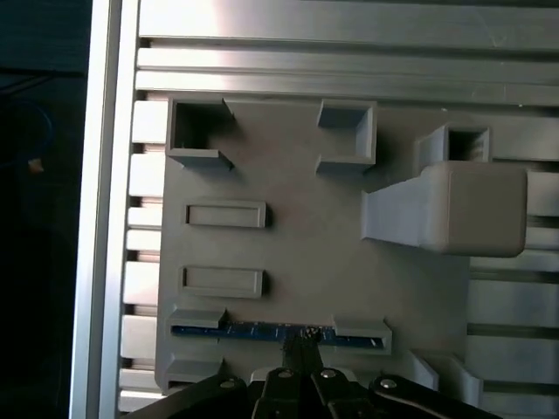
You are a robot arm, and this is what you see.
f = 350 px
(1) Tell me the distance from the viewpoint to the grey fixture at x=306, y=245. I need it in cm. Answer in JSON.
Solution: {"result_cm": 24.2}
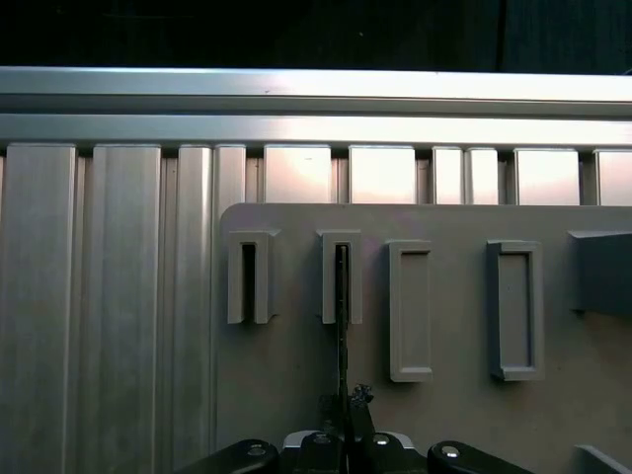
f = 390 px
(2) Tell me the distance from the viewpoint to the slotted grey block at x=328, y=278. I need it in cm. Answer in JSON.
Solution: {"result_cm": 15.7}
